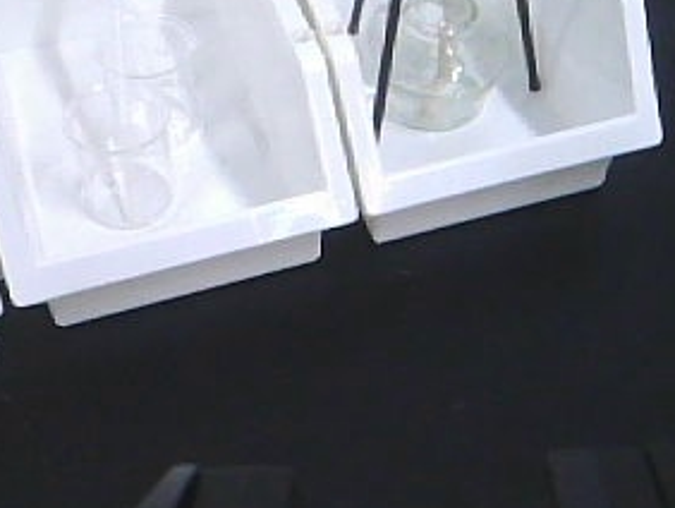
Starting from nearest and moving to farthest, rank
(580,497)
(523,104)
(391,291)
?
(580,497)
(391,291)
(523,104)

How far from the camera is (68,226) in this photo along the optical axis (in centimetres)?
60.8

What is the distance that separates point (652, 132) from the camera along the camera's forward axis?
1.861 ft

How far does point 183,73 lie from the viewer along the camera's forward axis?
663 mm

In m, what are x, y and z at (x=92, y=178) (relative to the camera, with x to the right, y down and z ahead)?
(-0.127, -0.039, 0.624)

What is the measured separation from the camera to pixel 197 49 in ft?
2.195

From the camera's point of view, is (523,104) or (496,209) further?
(523,104)

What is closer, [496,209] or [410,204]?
[410,204]

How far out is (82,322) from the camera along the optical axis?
572 mm

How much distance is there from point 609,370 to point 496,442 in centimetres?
6.9

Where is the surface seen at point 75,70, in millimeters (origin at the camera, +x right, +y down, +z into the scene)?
(-145, -102, 669)

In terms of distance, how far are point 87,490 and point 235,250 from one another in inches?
4.76

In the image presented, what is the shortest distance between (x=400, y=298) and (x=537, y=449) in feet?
0.340

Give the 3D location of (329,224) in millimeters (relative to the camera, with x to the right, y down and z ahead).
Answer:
(-3, -14, 536)

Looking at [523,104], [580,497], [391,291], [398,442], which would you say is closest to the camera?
[580,497]

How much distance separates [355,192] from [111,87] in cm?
18.4

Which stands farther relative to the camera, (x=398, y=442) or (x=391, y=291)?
(x=391, y=291)

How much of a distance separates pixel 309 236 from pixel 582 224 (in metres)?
0.146

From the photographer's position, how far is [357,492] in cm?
51.5

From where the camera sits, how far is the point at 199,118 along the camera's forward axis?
0.647m

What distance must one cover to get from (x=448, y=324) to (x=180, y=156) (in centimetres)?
17.3

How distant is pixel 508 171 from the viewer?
1.817 feet

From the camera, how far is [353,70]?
53.1 cm
